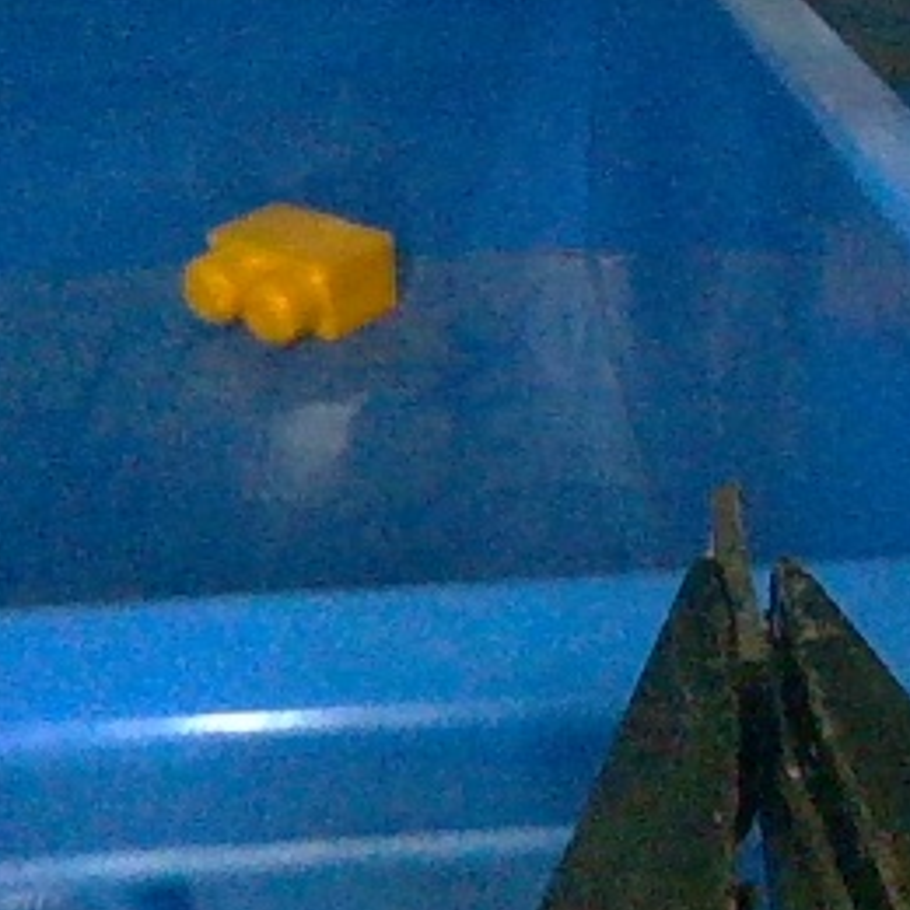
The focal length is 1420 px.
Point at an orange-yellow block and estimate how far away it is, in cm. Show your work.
Position in the image: (295, 271)
Endpoints: (183, 274), (393, 274)
Span in pixels = 393 - 183 = 210 px
True span ≈ 7.9 cm
Distance from the camera = focal length · true span / span in pixels = 1420 · 7.9 / 210 = 53.4 cm
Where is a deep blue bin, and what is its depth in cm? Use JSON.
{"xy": [141, 743], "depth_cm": 11.6}
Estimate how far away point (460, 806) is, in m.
0.121
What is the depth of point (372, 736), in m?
0.117
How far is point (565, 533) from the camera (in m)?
0.428
